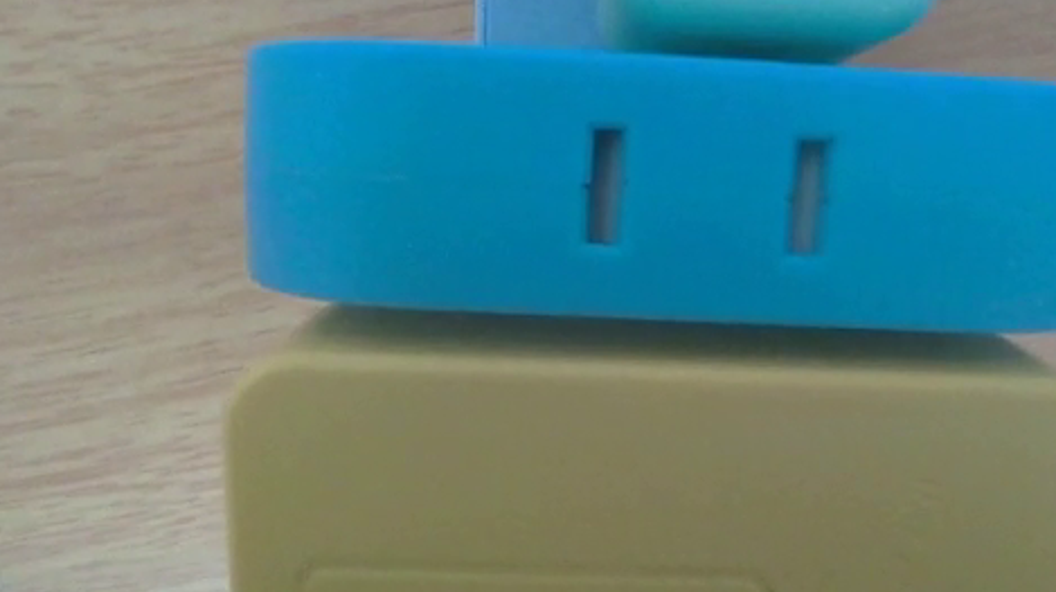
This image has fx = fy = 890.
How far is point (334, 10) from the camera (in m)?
0.13
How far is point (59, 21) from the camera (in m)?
0.13
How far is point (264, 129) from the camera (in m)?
0.05
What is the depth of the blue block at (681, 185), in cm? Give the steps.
True span ≈ 1.5 cm
Edges: (675, 320), (687, 59)
Apparent span = √((687 − 675)² + (320 − 59)²) = 261 px
Distance from the camera = focal length × true span / apparent span = 890 × 1.5 / 261 = 5.1 cm
